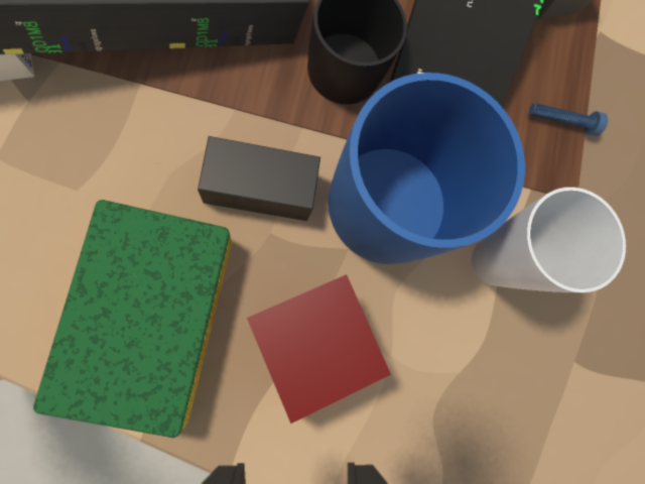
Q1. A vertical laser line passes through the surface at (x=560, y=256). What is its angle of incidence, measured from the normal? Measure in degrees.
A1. 83°

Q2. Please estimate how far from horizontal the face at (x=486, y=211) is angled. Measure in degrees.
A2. 89°

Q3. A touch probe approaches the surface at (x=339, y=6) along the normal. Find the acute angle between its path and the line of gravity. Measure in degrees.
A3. 89°

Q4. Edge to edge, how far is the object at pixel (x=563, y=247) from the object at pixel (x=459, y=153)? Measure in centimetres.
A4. 1.2 cm

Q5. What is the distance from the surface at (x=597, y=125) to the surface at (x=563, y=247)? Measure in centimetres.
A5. 10.1 cm

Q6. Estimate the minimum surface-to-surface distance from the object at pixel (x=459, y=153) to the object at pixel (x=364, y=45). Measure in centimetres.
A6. 2.6 cm

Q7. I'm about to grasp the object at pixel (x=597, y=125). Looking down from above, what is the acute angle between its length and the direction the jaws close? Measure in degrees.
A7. 10°

